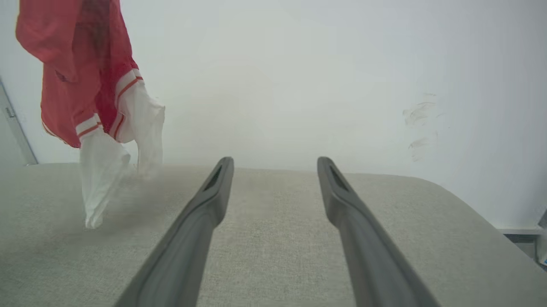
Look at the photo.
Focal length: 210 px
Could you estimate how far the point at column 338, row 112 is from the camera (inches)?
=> About 23.8 in
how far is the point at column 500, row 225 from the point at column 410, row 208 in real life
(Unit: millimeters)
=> About 667 mm
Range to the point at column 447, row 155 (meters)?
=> About 0.619 m
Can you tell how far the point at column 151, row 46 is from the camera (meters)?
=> About 0.584 m
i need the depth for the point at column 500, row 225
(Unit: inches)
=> About 27.1 in
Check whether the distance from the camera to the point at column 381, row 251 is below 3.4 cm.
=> No
